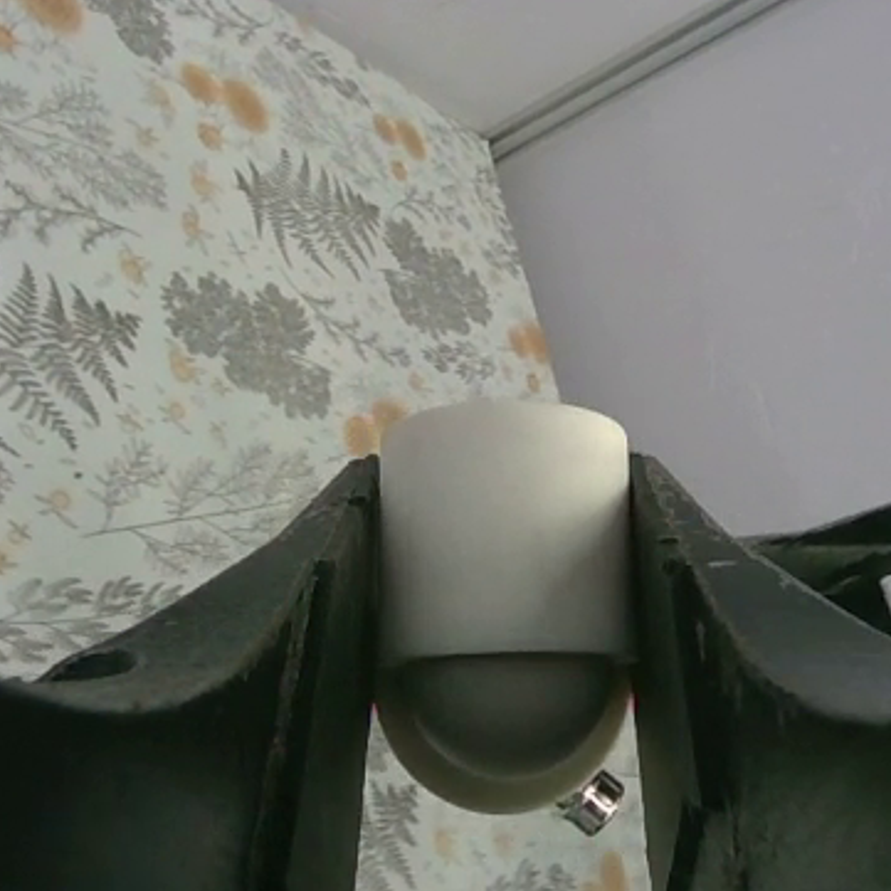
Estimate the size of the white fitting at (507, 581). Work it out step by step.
True span ≈ 5.4 cm
Endpoints: (507, 401), (507, 813)
Apparent span = 813 - 401 = 412 px
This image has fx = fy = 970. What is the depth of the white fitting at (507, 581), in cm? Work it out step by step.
Depth = focal length * true span / apparent span = 970 * 5.4 / 412 = 12.7 cm
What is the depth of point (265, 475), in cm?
53.7
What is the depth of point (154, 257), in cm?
52.8
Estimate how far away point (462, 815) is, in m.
0.567
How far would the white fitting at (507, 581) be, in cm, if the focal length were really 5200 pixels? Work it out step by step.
Depth = focal length * true span / apparent span = 5200 * 5.4 / 412 = 68.2 cm
